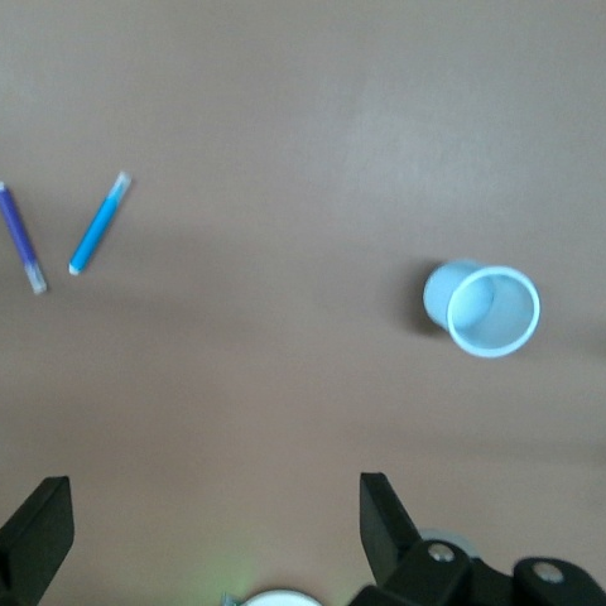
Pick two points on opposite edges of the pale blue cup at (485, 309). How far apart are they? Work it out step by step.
Actual span ≈ 12.0 cm
Endpoints: (424, 299), (538, 319)
Span in the image = √((538 - 424)² + (319 - 299)²) = 116 px
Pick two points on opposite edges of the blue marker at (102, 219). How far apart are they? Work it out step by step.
Actual span ≈ 13.4 cm
Endpoints: (72, 273), (127, 175)
Span in the image = √((127 - 72)² + (273 - 175)²) = 112 px
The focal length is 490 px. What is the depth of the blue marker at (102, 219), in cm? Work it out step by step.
Depth = focal length · actual span / span in the image = 490 · 13.4 / 112 = 58.6 cm
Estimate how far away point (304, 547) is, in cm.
67.0
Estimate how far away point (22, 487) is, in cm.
67.2
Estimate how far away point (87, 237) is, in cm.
57.3
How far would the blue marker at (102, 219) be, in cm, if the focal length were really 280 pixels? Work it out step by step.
Depth = focal length · actual span / span in the image = 280 · 13.4 / 112 = 33.5 cm
